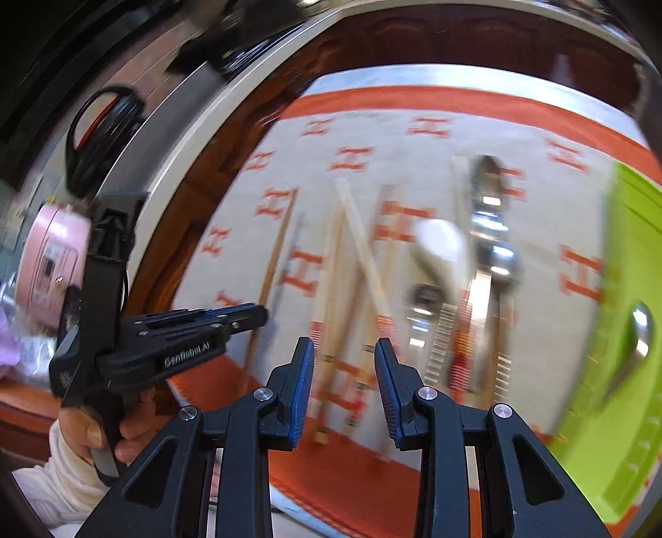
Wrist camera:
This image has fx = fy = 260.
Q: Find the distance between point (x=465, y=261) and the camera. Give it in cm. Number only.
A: 18.5
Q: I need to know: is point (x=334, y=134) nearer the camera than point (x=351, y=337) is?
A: No
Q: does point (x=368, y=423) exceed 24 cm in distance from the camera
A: No
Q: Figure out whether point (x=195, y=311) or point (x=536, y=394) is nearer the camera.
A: point (x=536, y=394)
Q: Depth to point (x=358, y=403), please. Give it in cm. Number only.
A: 19.1
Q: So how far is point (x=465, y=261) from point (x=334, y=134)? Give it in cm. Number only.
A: 25.9
